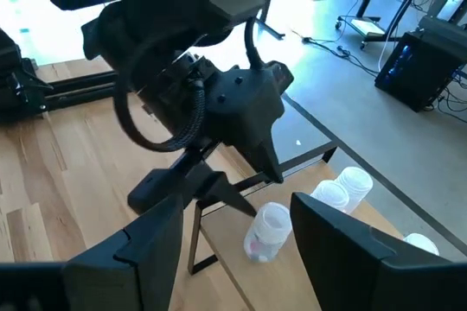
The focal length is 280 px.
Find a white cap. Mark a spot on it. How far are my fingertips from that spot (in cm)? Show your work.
Where the fingertips would meet: at (242, 203), depth ≈ 10.9 cm
White cap: at (271, 221), depth ≈ 24.2 cm
Forward = object depth - fingertip depth = 24.2 - 10.9 = 13.3 cm
Right of the fingertips ≈ 3.9 cm
Down from the fingertips ≈ 3.9 cm
Total distance = sqrt(forward^2 + right^2 + down^2) = sqrt(13.3^2 + 3.9^2 + 3.9^2) = 14.4 cm
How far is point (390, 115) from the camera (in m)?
2.30
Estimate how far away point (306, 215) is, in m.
0.09
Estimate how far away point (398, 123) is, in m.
2.23
